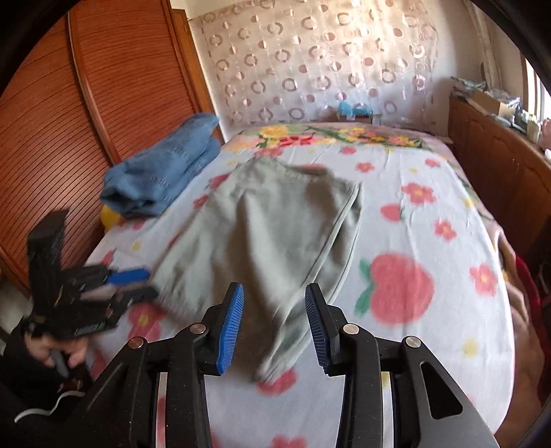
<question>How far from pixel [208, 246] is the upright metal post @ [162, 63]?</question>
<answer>No upright metal post in this image.</answer>
